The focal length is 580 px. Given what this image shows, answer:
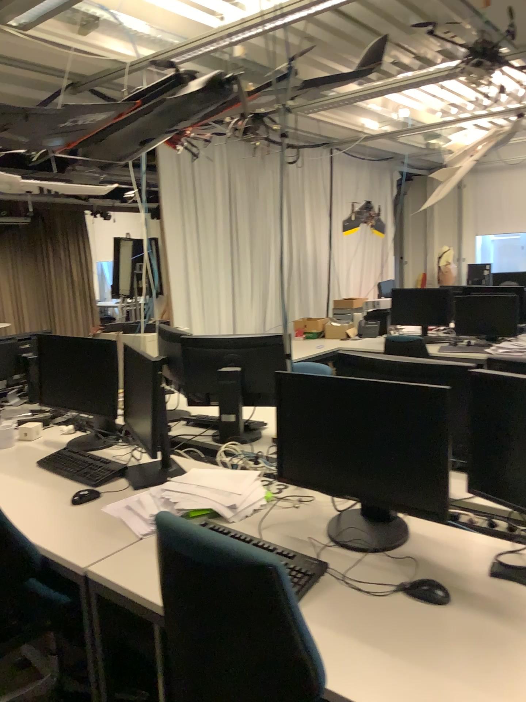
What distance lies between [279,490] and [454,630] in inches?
35.2

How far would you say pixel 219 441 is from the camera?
8.87 feet

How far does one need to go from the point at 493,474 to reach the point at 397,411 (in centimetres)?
29

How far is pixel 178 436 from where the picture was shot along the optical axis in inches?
109

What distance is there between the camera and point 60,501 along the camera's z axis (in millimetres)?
2092

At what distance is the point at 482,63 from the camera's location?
8.06 ft

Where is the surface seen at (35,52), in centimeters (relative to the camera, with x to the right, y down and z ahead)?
(-132, -170, 340)

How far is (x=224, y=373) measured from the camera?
9.06 feet

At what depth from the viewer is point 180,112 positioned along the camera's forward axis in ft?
6.41

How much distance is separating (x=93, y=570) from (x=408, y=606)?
862 mm

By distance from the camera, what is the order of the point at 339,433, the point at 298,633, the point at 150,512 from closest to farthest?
the point at 298,633, the point at 339,433, the point at 150,512

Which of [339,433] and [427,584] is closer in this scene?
[427,584]

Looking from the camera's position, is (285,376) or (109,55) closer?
(285,376)

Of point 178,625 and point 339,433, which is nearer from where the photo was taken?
point 178,625

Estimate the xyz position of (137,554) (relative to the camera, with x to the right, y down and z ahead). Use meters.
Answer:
(-0.36, 0.61, 1.70)

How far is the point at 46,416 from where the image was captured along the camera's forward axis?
3238 millimetres

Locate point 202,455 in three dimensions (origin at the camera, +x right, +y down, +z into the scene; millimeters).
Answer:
(-260, 491, 2557)

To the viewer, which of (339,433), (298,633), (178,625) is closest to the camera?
(298,633)

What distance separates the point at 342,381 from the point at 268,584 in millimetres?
788

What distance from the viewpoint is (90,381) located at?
112 inches

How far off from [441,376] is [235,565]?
2.84ft

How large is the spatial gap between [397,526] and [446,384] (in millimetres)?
494

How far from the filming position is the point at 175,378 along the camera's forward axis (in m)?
2.90
